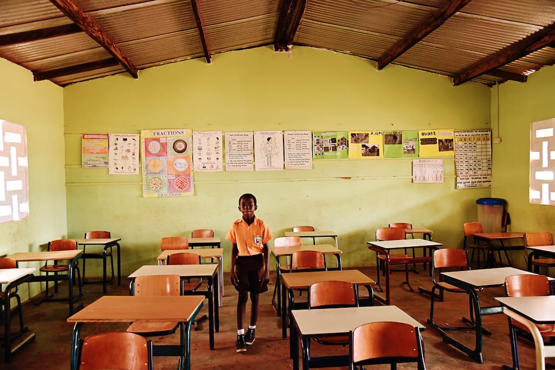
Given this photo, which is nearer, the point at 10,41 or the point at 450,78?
the point at 10,41

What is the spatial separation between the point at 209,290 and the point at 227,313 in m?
1.13

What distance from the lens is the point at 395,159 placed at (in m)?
6.69

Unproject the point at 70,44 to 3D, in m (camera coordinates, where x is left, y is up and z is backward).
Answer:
(2.75, 1.86, -4.84)

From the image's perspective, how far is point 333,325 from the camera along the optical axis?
226 centimetres

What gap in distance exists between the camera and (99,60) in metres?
5.57

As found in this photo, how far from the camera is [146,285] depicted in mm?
3082

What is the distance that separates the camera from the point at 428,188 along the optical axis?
675cm

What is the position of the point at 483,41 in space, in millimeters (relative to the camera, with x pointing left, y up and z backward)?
(-2905, 2021, -5148)

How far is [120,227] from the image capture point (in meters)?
6.26

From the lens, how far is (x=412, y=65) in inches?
262

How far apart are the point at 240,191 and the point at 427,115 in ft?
12.2

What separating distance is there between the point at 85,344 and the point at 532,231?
252 inches

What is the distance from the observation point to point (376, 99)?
6.68 metres

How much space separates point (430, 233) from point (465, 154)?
6.37 ft

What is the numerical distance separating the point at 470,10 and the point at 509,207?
3.64 meters

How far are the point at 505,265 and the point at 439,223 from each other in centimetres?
124

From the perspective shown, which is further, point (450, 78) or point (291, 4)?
point (450, 78)

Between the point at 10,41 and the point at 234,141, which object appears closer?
the point at 10,41

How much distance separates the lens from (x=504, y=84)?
6461mm

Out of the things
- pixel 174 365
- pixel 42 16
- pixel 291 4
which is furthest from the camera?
pixel 291 4

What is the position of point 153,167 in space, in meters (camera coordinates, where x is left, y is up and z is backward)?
(2.15, 0.31, -6.29)

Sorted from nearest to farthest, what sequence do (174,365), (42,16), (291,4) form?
(174,365) → (42,16) → (291,4)
